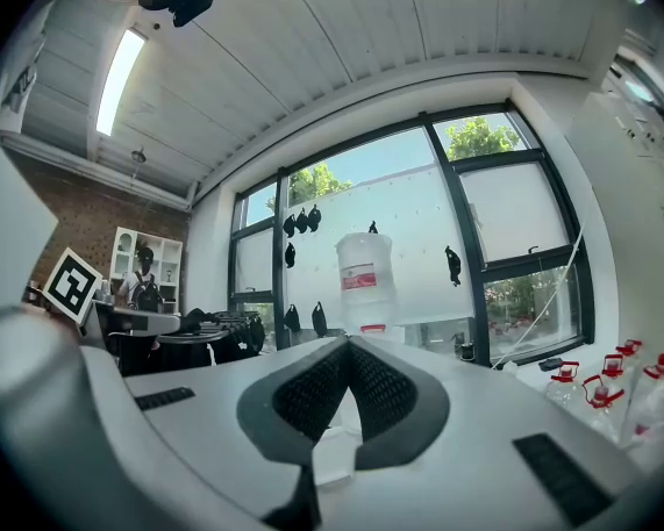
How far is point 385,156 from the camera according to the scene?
146.3cm

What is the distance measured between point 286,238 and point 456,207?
5.367 ft

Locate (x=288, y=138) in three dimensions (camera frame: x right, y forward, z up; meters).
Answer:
(-0.503, 1.652, 1.389)

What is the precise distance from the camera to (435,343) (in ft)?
3.712

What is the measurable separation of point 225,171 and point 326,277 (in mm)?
2127

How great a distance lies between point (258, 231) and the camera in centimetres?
212.6

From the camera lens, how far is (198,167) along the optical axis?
7.155 ft

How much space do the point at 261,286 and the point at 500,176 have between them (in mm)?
2544

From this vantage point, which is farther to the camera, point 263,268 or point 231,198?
point 231,198

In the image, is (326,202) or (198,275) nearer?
(326,202)

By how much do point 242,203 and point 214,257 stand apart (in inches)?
37.20

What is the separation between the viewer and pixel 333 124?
143.6cm

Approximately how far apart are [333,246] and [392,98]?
148.5 cm

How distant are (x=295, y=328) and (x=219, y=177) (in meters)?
2.387

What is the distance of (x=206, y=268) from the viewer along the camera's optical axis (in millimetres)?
2171

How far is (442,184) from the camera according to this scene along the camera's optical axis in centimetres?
116.3

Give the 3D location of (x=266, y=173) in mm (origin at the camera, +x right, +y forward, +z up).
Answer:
(-899, 2136, 1224)

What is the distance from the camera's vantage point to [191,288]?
2.410 metres

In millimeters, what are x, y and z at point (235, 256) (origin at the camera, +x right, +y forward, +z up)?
(-1358, 2328, 117)

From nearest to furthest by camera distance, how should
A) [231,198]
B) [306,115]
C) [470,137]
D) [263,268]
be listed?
[470,137] → [306,115] → [263,268] → [231,198]

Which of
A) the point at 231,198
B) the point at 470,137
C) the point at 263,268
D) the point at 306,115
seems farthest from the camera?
the point at 231,198

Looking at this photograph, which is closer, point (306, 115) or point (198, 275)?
point (306, 115)

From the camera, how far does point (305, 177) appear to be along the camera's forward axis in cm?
194.1
